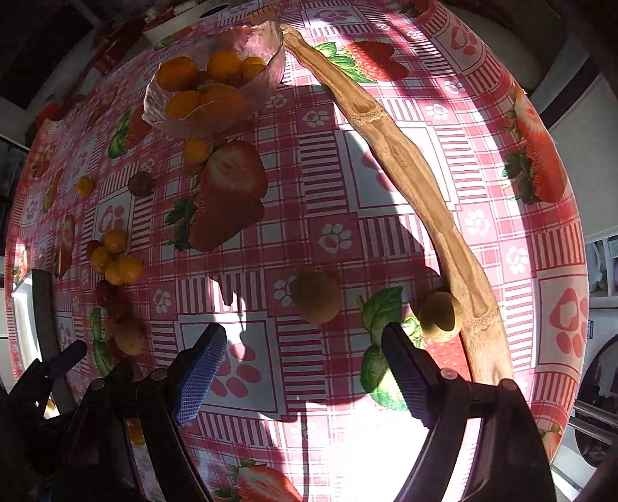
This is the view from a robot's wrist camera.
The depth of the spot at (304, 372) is 13 cm.
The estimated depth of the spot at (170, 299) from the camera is 15 cm.
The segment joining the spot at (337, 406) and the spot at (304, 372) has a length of 3 cm.
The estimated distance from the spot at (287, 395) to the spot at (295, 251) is 9 cm.
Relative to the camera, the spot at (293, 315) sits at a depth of 14 cm.
